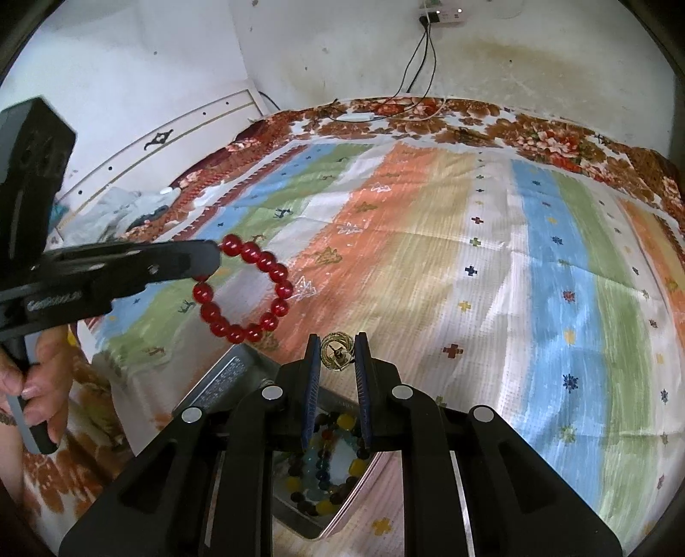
<question>Between the surface at (231, 226) and the surface at (460, 86), which is further from where the shot was taken?</question>
<answer>The surface at (460, 86).</answer>
<question>Which object, the surface at (416, 294) or the surface at (526, 94), has more distance to the camera?</question>
<answer>The surface at (526, 94).</answer>
<question>Which is more close to camera, the surface at (148, 389) or the surface at (406, 88)?</question>
<answer>The surface at (148, 389).</answer>
<question>How far away does the surface at (251, 171) sit from the point where this was shot, in meters?</question>
<answer>0.701 metres.</answer>
